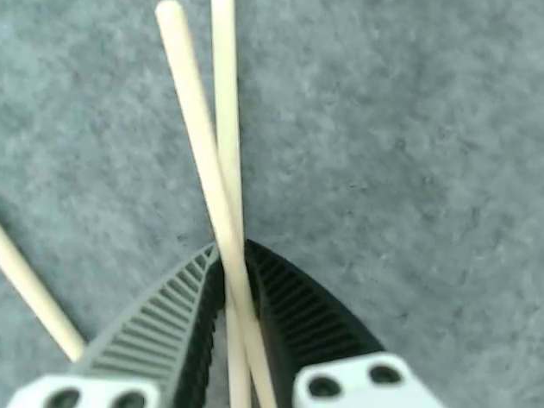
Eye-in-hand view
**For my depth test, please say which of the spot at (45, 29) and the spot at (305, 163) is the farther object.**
It would be the spot at (305, 163).

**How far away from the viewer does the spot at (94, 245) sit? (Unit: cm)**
11.1 cm.

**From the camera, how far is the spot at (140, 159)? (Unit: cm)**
The depth is 10.8 cm.

